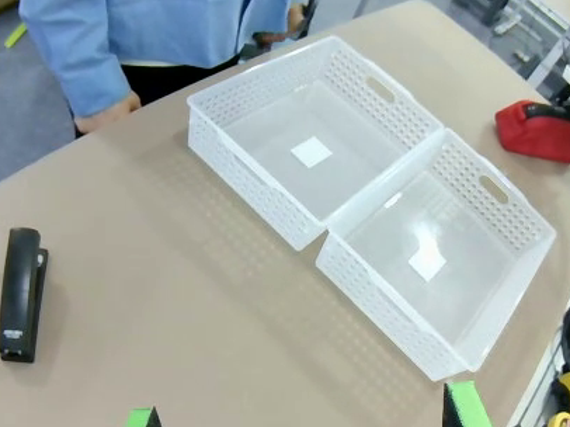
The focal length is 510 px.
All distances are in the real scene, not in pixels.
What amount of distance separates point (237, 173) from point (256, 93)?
0.476ft

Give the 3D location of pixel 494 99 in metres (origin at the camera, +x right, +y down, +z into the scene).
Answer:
(0.410, -0.230, 0.929)

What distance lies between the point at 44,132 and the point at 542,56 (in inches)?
118.65

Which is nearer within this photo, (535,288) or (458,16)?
(535,288)

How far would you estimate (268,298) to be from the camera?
532 mm

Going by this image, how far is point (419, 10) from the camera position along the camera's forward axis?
1.045 m

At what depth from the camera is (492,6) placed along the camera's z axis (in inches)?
119.84

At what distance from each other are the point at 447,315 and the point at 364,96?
0.341 metres

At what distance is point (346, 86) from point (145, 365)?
0.502 meters

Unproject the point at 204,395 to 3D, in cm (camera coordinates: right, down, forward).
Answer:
(-7.5, 16.9, 45.1)

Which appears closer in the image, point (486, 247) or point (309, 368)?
point (309, 368)

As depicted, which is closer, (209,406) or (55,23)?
(209,406)

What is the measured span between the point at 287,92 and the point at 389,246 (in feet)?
0.875

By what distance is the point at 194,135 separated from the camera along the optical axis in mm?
593

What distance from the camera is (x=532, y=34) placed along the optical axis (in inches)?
127.29

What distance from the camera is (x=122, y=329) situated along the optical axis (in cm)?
46.3

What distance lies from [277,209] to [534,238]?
0.374m

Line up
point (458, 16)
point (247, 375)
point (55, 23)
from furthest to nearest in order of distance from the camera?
point (458, 16)
point (55, 23)
point (247, 375)

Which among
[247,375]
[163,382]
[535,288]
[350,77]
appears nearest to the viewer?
[163,382]

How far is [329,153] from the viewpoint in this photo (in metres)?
0.685

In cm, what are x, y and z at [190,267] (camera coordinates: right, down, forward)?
(-9.9, 5.6, 52.5)

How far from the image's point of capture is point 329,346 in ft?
1.711

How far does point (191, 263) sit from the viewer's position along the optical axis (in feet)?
1.733
